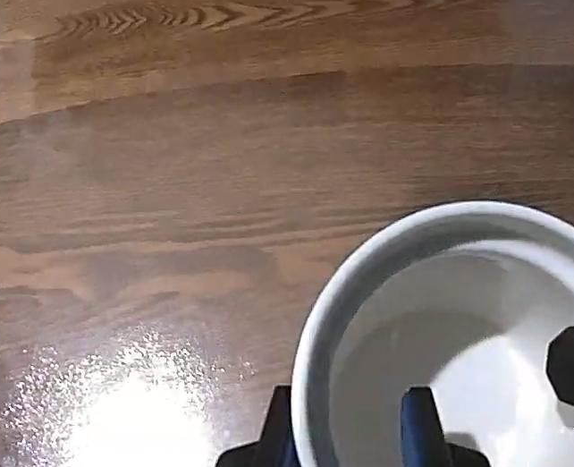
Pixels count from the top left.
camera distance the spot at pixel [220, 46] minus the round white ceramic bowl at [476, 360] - 123 mm
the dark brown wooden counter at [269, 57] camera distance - 252 mm
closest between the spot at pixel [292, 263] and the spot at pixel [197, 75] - The spot at pixel [292, 263]
